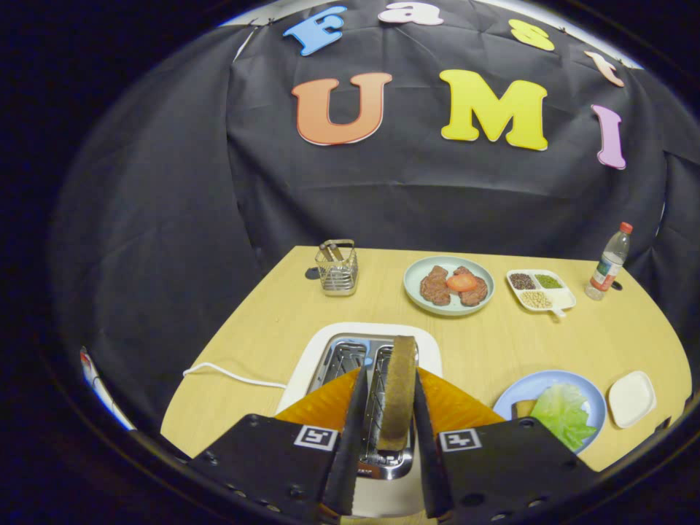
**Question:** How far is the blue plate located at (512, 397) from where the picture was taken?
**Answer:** Somewhere near 21.6 centimetres.

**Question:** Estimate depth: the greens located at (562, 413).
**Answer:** About 14.6 centimetres from the camera.

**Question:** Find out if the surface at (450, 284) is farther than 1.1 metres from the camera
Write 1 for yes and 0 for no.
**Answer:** 0

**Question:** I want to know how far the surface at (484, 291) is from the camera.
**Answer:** 43.9 centimetres.

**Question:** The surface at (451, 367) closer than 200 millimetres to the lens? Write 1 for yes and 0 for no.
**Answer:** 0

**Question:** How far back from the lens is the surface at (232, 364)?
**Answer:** It's roughly 35.3 centimetres from the lens.

